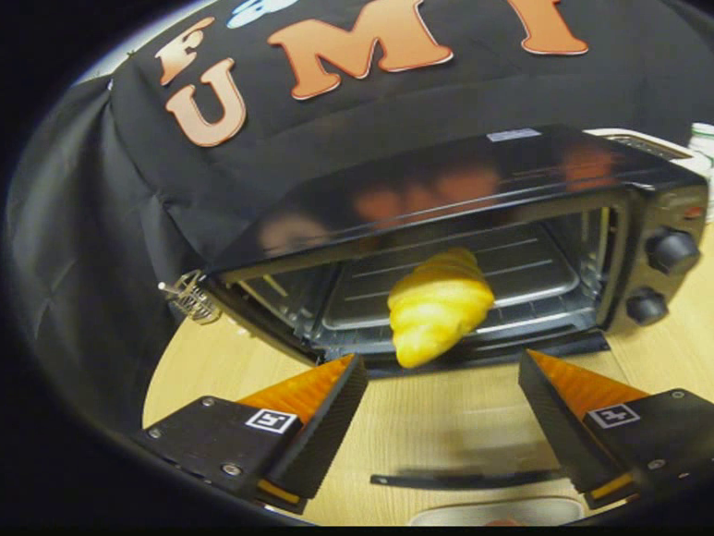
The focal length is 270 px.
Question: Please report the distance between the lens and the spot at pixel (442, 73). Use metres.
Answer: 0.39

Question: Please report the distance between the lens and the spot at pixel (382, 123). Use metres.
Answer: 0.52

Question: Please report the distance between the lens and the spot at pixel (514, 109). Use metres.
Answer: 0.39

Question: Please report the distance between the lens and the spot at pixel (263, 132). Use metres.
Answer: 0.60

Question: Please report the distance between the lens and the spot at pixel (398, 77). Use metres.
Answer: 0.43

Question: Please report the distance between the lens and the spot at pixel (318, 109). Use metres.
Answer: 0.53

